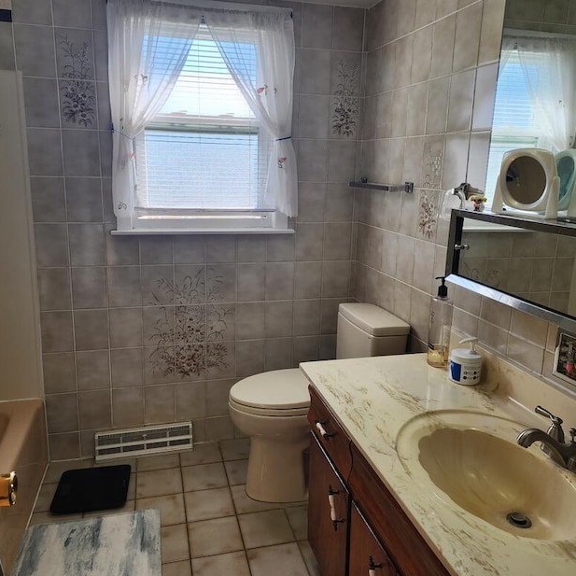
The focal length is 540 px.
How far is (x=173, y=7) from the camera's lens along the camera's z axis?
2.44m

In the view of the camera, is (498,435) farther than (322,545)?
No

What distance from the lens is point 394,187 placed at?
2394 millimetres

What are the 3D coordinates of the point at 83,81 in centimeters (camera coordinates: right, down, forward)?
(-93, -93, 243)

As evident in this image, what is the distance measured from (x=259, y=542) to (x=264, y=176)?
5.58ft

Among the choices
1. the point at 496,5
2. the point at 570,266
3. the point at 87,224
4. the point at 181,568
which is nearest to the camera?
the point at 570,266

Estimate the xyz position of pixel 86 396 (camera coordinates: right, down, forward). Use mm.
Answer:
(-1029, 552, 2747)

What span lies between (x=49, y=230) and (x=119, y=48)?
0.89m

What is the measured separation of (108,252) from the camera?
261 cm

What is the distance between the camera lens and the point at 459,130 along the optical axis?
6.39 feet

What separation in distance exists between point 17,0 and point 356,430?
7.47 ft

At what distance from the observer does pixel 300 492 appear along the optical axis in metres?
2.48

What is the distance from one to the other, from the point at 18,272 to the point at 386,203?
1.77m

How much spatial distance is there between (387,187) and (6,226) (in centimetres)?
176

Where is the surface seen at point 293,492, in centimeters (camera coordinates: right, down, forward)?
(3, 94, 247)

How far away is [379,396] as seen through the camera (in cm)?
170

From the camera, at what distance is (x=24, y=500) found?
7.37 ft

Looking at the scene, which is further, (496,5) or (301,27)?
(301,27)

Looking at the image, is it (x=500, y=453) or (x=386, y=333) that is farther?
(x=386, y=333)

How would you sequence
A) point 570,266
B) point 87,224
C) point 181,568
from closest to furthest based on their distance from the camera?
point 570,266 → point 181,568 → point 87,224

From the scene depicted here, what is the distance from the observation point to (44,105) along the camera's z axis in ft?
7.91

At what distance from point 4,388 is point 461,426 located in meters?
2.18

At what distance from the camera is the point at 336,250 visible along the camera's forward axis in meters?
2.93
